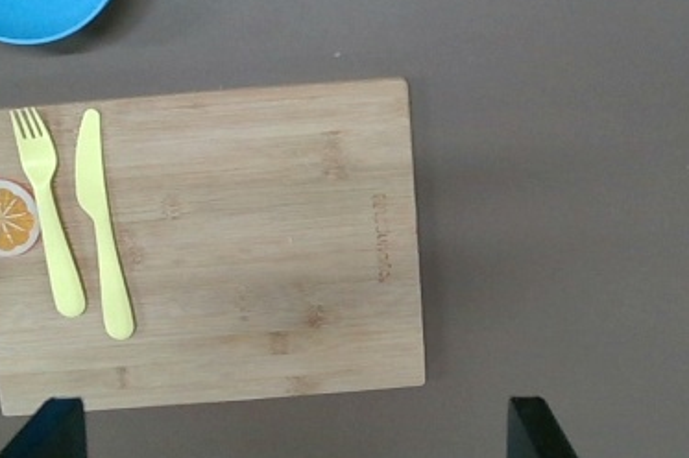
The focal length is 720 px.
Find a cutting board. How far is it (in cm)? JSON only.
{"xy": [261, 204], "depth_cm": 52.6}
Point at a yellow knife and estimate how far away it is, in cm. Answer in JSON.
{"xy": [89, 152], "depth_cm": 51.8}
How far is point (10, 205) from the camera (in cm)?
52.1
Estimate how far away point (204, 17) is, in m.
0.52
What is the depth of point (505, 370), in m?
0.56
